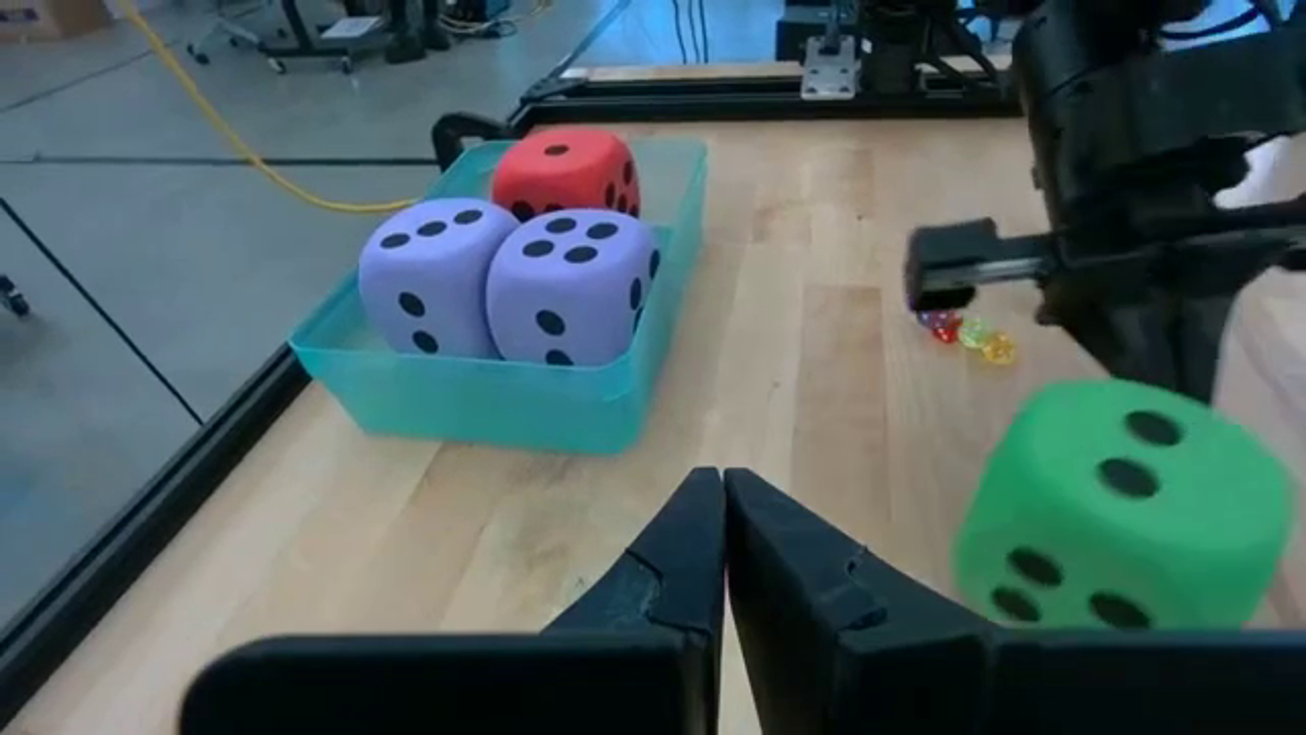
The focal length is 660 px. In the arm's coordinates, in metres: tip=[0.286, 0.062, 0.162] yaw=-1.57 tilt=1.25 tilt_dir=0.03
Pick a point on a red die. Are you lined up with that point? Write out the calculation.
Red die: pixel (568, 172)
Spot straight below the gripper: below the picture
Offset right in the picture ≈ -0.074 m
Offset up in the picture ≈ 0.325 m
Picture right, in the arm's axes = (cos(yaw), sin(yaw)) = (cos(-1.57), sin(-1.57)) = (0.001, -1.000)
Picture up, in the arm's axes = (-sin(yaw), cos(yaw)) = (1.000, 0.001)
Move = offset right · picture right + offset up · picture up = -0.074 · (0.001, -1.000) + 0.325 · (1.000, 0.001) = (0.325, 0.074) m
Goal = tip + move = (0.286, 0.062) + (0.325, 0.074) = (0.611, 0.136) m
Length of the move = √(0.325² + 0.074²) = 0.333 m
Lined up (within 0.02 m)? 0.333 ≥ 0.02, so no
